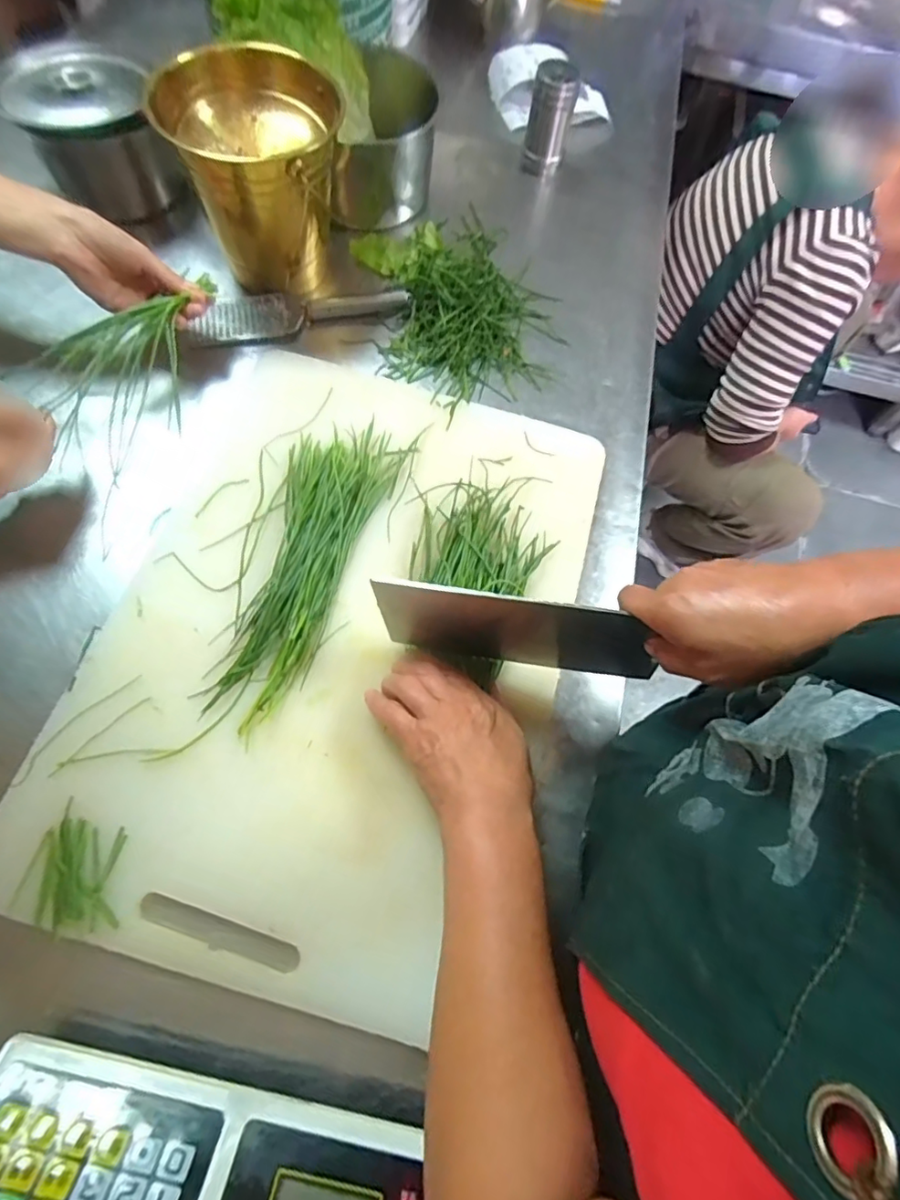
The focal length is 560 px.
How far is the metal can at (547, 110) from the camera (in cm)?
63.5
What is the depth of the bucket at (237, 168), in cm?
53.5
